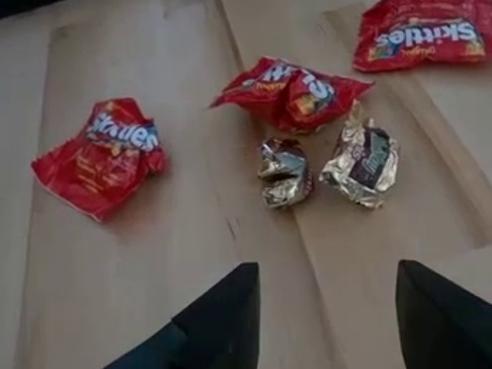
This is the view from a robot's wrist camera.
From the camera's view, which side of the red candy packet near (92, 170) should I push, left or right, to slide it away from the gold-and-dark wrapper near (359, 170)?
Right
If the red candy packet near (92, 170) and the gold-and-dark wrapper traded places, would the gold-and-dark wrapper then be on the left or right of the red candy packet near (92, 170) in the photo?
Left
